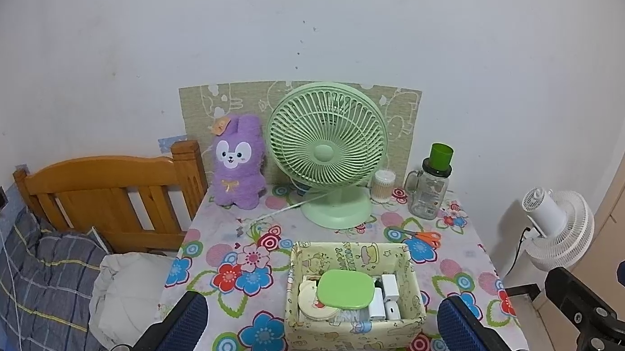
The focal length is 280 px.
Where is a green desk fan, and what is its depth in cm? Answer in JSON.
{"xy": [326, 138], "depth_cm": 44.5}
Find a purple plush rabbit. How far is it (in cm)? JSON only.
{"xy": [238, 183], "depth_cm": 63.0}
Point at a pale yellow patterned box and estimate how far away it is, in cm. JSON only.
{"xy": [308, 258], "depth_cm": 47.5}
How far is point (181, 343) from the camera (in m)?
0.087
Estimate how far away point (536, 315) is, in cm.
117.2
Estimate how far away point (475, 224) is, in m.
0.891
